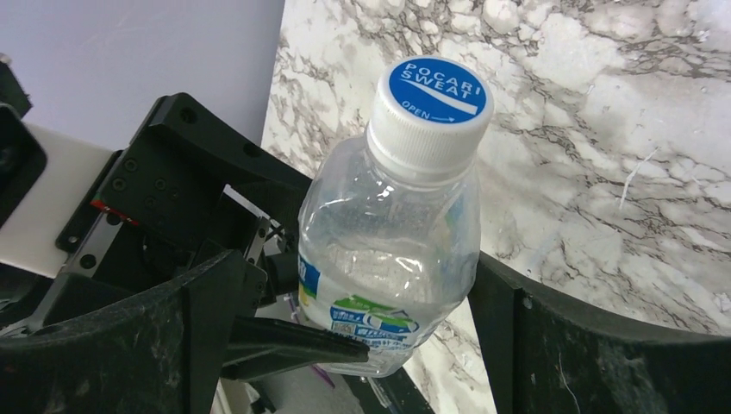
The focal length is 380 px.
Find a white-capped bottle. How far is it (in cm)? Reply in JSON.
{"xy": [389, 213], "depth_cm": 11.1}
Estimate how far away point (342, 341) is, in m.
0.16
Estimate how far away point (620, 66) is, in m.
0.23
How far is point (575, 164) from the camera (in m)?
0.26
